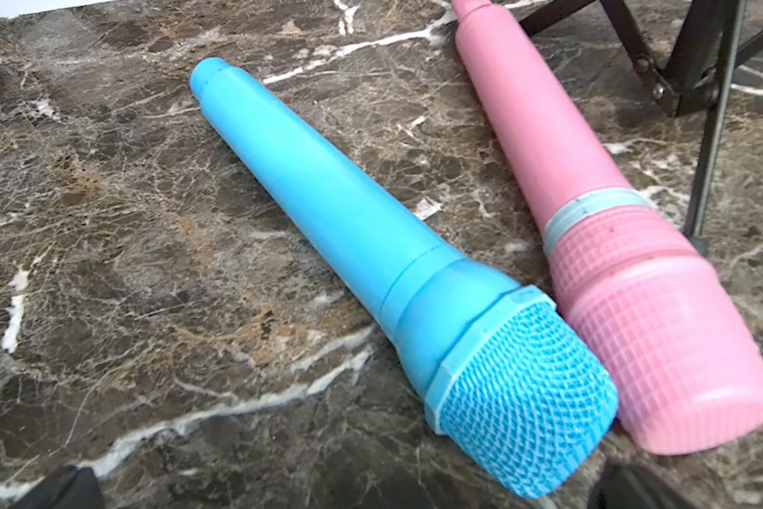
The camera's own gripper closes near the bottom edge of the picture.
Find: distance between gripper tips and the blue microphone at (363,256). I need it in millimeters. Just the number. 86
